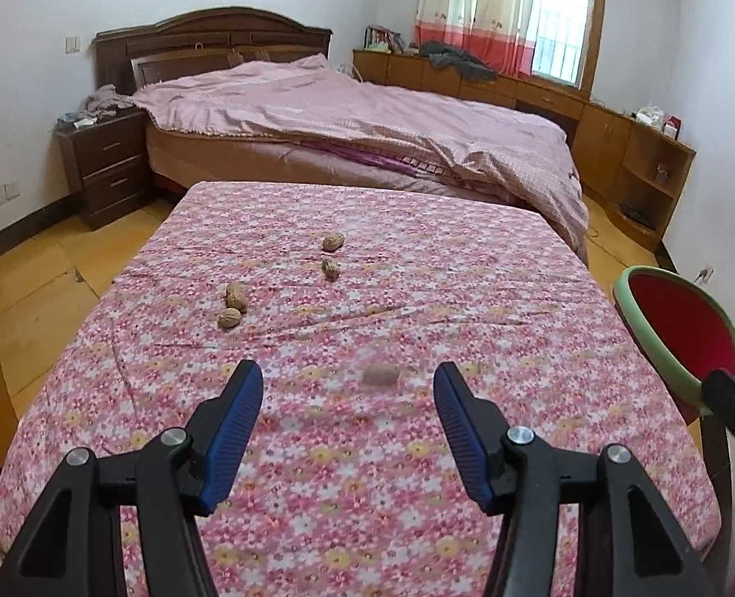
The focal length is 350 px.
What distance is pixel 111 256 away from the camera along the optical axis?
1191 millimetres

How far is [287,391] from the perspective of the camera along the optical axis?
0.778 ft

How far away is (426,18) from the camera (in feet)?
8.803

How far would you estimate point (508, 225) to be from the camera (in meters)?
0.487

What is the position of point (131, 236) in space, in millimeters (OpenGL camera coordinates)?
(-1060, 267, -1320)

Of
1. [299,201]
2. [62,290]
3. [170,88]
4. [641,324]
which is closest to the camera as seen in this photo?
[641,324]

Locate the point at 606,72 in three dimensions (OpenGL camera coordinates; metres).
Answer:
(2.249, 2.016, -2.188)

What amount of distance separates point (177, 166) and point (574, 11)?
143.99 inches

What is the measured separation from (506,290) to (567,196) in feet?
1.957

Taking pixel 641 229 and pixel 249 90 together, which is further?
pixel 641 229

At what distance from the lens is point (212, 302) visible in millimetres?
294

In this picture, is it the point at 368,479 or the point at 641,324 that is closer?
the point at 368,479

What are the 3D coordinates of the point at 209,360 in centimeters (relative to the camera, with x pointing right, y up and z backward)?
(-11.9, -4.9, -24.7)

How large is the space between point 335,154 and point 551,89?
8.316 ft

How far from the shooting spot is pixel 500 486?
67 millimetres

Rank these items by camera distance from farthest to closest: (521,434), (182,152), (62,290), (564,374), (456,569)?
1. (182,152)
2. (62,290)
3. (564,374)
4. (456,569)
5. (521,434)

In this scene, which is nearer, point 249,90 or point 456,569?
point 456,569

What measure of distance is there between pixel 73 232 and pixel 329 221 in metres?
1.675

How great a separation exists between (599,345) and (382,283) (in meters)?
0.234

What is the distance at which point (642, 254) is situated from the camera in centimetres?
185.3

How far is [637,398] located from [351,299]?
0.290 m

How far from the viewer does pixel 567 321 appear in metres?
0.326

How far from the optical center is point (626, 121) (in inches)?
75.98
